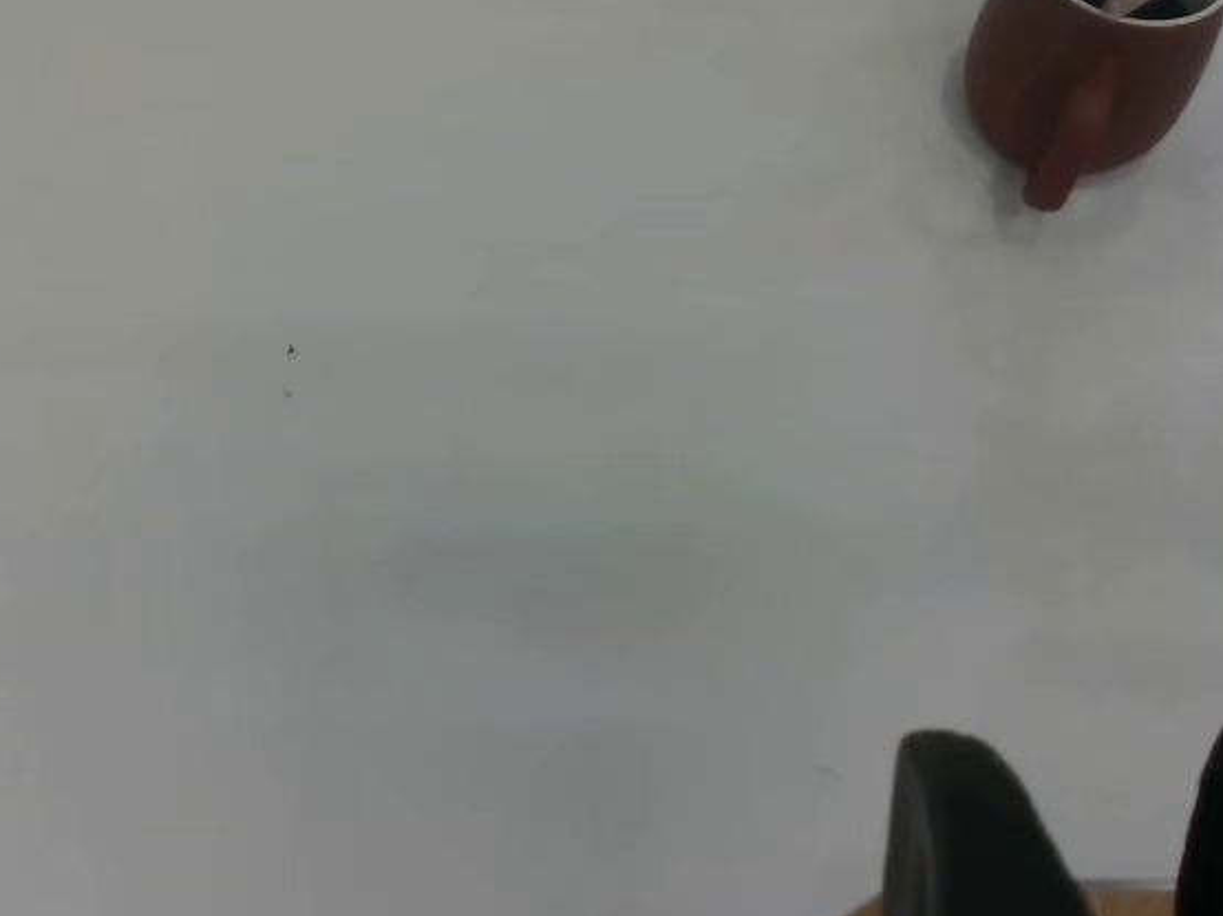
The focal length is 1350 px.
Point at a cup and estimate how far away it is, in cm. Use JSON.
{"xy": [1091, 73], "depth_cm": 52.2}
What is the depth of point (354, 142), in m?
0.58
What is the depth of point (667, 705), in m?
0.47
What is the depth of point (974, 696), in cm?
47.8
